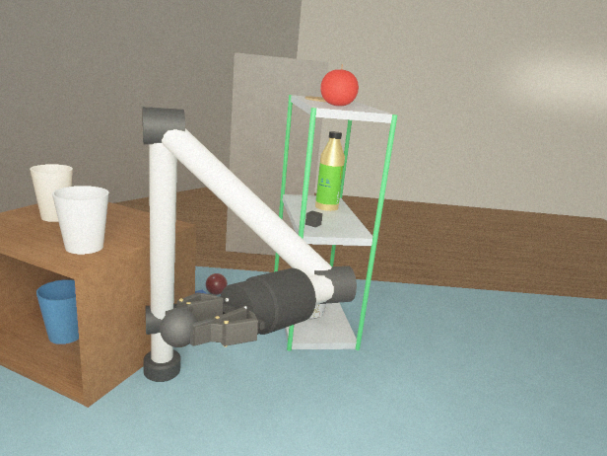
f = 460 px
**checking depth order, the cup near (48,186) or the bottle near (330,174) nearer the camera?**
cup

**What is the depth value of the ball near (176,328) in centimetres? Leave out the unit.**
46.9

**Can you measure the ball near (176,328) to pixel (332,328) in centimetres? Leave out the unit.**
66.2

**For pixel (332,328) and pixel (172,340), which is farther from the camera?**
pixel (332,328)

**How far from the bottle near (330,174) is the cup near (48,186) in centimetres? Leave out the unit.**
58.5

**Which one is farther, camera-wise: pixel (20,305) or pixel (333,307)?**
pixel (333,307)

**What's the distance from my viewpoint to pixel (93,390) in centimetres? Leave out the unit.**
79.5

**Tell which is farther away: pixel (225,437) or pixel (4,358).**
pixel (4,358)

